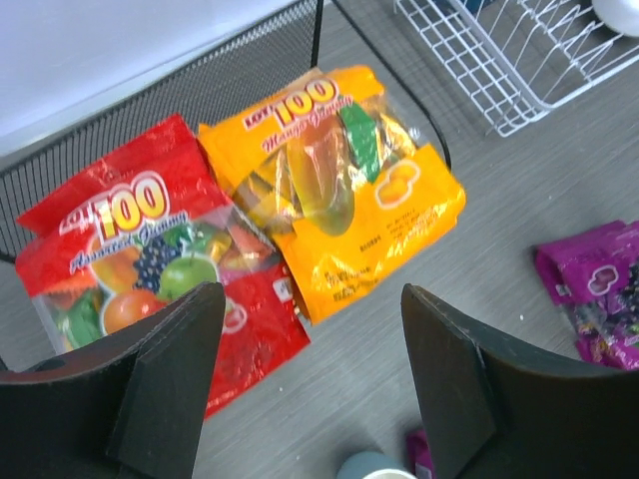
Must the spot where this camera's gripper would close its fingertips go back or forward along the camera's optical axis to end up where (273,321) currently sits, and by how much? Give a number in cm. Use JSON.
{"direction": "forward", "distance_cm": 8.4}

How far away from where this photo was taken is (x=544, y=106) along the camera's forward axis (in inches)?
16.71

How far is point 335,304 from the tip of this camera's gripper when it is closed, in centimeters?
10.7

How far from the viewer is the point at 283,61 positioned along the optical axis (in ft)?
1.036

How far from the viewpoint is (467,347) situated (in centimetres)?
8.5

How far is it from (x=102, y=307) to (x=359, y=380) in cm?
30.3

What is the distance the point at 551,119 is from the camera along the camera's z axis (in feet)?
1.843

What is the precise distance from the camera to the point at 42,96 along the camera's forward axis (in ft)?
1.548

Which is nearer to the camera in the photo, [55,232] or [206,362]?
[206,362]

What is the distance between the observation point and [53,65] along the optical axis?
447 mm

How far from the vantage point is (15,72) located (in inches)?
16.86

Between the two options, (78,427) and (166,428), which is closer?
(78,427)

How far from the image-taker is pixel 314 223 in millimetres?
252

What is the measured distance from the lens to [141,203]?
0.246 m

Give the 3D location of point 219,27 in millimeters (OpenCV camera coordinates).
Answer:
(-142, -299, 543)

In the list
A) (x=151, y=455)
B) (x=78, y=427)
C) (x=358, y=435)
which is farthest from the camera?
(x=358, y=435)

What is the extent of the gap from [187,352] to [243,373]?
5.13 inches

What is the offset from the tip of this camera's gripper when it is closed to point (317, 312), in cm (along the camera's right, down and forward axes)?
(0.1, 2.8, 10.5)

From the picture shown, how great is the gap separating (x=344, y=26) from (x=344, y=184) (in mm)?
419

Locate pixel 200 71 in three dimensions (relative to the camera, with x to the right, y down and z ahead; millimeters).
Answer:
(-80, -114, 260)

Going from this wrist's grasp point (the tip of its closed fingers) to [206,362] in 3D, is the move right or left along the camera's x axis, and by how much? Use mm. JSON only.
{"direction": "left", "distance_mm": 33}

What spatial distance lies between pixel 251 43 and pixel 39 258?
0.195 metres

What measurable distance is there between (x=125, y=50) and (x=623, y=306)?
0.670m

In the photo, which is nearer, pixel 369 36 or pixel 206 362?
pixel 206 362

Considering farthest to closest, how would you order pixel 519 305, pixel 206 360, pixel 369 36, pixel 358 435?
pixel 369 36 → pixel 519 305 → pixel 358 435 → pixel 206 360

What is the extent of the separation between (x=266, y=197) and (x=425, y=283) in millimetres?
295

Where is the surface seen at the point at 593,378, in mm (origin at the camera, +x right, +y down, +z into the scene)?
(33, 16, 47)
